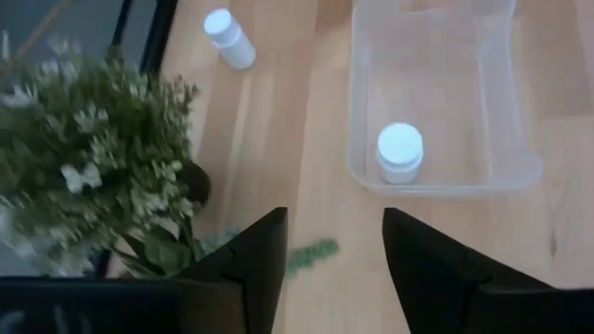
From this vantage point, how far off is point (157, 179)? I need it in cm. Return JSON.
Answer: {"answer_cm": 22.3}
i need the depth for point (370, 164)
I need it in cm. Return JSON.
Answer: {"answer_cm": 33.1}
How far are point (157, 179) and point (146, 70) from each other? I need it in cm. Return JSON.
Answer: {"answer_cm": 30.0}
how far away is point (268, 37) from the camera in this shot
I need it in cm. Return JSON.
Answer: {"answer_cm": 42.2}
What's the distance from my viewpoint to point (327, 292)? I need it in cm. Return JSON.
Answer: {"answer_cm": 30.4}
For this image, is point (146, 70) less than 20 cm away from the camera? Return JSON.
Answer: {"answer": false}
